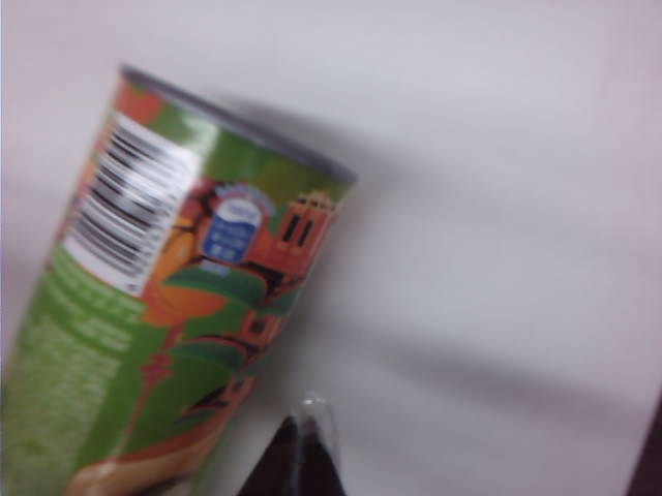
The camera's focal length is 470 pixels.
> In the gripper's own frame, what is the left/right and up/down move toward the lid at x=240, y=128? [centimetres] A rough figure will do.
1 left, then 5 up
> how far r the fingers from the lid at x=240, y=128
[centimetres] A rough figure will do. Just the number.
6
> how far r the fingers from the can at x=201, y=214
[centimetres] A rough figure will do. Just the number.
5
